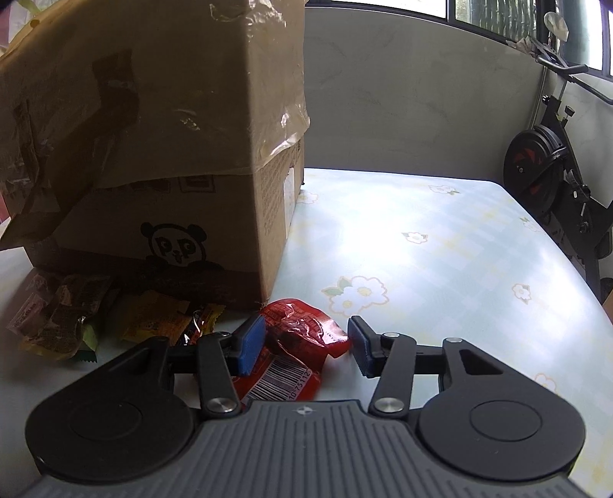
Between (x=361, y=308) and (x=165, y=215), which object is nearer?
(x=165, y=215)

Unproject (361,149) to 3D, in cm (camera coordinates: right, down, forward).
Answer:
(29.9, -56.2, 144.5)

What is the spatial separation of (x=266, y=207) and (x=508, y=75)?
5.841ft

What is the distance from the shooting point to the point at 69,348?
0.124m

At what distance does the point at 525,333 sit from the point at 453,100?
5.014ft

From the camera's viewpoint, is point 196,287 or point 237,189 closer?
point 237,189

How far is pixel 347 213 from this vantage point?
0.294 metres

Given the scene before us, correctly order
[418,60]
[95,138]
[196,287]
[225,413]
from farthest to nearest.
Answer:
[418,60]
[196,287]
[95,138]
[225,413]

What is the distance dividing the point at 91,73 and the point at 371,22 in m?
1.448

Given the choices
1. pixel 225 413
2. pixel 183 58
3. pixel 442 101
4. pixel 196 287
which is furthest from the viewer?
pixel 442 101

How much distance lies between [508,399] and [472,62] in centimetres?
170.0

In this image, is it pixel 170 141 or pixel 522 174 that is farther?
pixel 522 174

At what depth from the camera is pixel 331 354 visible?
13.8 centimetres

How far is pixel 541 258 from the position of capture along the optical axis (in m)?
0.227

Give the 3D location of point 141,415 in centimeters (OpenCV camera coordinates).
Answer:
(-3.6, 3.5, 4.8)

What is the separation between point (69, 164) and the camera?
12.5 cm

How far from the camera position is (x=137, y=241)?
0.161 meters

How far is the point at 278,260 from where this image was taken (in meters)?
0.214

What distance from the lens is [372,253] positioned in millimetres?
237

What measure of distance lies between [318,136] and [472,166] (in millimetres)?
934

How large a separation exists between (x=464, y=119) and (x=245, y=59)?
1.637 m

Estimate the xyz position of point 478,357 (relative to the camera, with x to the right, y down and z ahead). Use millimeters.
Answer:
(53, 32, 72)

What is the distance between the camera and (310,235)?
10.27 inches
